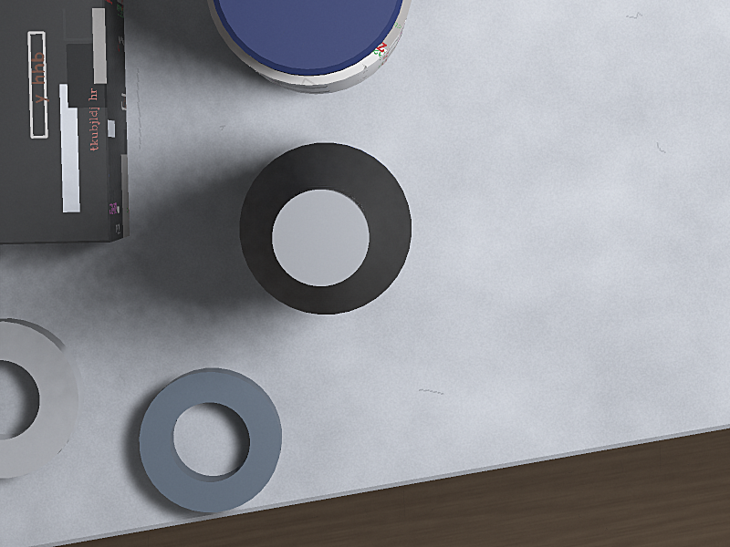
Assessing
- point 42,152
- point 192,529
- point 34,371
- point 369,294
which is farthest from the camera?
point 192,529

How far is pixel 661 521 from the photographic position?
179.3 cm

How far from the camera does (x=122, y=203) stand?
95.4 cm

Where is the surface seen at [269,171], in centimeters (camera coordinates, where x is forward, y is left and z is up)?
(83.4, 3.3, 3.5)

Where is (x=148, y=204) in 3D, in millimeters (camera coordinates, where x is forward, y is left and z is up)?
(979, 88, 28)

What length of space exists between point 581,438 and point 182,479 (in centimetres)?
16.2

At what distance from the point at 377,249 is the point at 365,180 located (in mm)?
25

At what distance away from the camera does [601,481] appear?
1791mm

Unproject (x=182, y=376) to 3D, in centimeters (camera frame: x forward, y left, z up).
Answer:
(96.8, 7.3, -4.1)

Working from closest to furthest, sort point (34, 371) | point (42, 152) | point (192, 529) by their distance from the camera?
1. point (42, 152)
2. point (34, 371)
3. point (192, 529)

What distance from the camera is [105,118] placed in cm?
90.4

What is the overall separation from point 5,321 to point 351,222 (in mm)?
259

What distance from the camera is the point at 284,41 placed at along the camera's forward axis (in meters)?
0.826

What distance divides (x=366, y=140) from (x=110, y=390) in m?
0.145

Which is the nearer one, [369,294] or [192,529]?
[369,294]

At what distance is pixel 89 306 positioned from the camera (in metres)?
0.981

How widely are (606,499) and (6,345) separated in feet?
2.952

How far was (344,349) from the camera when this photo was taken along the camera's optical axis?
0.982 metres

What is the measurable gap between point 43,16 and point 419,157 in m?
0.168

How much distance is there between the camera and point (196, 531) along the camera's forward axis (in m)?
1.793

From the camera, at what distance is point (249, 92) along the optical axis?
977mm

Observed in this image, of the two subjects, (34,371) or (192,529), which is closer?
(34,371)

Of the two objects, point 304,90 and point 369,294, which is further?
point 304,90
